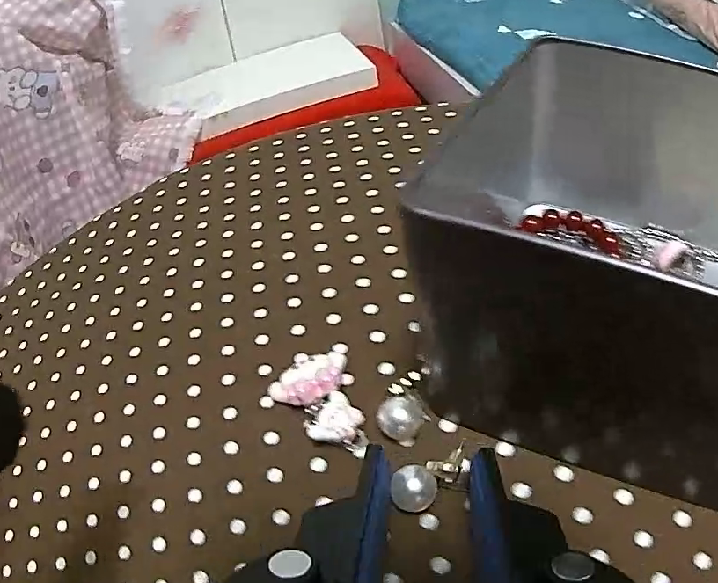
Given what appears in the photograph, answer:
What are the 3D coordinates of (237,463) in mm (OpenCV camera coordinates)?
(-34, 46, 140)

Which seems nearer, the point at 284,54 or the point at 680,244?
the point at 680,244

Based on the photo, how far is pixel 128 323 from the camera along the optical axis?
0.615 ft

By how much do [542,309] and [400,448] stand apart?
6.2cm

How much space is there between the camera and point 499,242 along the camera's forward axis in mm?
85

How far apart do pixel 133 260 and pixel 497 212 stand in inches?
5.85

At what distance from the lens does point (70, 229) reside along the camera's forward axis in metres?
0.87

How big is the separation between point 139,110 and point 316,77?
382 mm

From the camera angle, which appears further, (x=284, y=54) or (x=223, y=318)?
(x=284, y=54)

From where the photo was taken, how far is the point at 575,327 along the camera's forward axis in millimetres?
88

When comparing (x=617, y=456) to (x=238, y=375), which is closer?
(x=617, y=456)

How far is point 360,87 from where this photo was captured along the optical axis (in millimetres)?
1069

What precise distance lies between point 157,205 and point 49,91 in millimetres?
755

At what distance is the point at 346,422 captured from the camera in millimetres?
138

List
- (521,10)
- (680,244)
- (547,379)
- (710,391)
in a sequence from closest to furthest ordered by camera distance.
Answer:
(710,391), (547,379), (680,244), (521,10)

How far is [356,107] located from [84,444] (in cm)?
100.4

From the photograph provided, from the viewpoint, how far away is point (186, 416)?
0.15 metres

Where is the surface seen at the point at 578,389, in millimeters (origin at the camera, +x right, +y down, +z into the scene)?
(43, 19, 100)

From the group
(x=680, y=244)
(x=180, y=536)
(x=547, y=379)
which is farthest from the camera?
(x=680, y=244)

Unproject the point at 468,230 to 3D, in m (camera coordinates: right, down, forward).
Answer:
(0.018, -0.010, 0.087)

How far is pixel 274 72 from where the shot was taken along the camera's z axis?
1130 millimetres

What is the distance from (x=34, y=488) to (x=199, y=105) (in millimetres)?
1072

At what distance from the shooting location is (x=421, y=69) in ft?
3.69
